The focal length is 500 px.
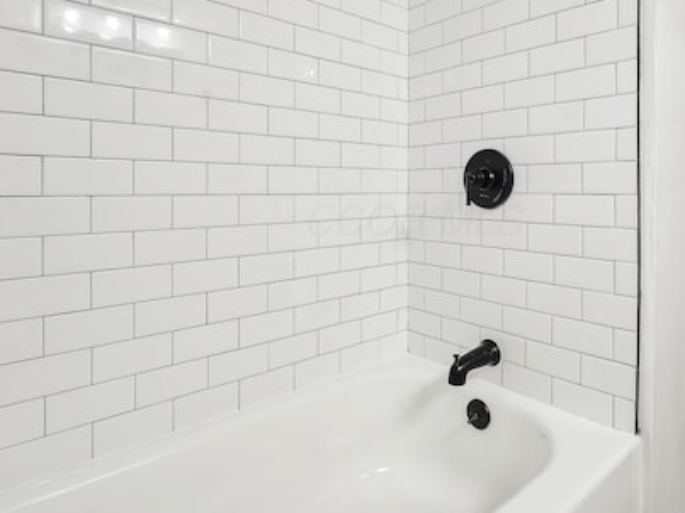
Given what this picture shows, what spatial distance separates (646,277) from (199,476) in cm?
124

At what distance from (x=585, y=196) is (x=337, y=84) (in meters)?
0.85

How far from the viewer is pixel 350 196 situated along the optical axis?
5.52ft

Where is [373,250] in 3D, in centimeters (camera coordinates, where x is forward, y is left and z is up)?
(177, -12, 2)

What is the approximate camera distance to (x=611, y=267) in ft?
4.03

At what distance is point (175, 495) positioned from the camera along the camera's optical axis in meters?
1.35

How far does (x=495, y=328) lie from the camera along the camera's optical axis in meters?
1.56

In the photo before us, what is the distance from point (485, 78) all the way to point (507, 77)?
88 millimetres

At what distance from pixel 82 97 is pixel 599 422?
151 cm

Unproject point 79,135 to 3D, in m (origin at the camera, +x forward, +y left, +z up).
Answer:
(1.20, 0.58, 0.28)

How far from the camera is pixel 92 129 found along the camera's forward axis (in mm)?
1210

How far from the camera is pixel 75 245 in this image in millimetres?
1219

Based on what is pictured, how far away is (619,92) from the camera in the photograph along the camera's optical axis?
116cm

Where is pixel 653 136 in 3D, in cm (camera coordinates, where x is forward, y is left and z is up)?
(111, -77, 29)

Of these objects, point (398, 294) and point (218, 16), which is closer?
point (218, 16)

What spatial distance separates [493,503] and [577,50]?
1309 mm

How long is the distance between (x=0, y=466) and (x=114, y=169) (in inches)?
26.4

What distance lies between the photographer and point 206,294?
55.8 inches

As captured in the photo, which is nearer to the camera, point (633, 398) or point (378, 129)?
point (633, 398)

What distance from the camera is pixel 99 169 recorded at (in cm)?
123
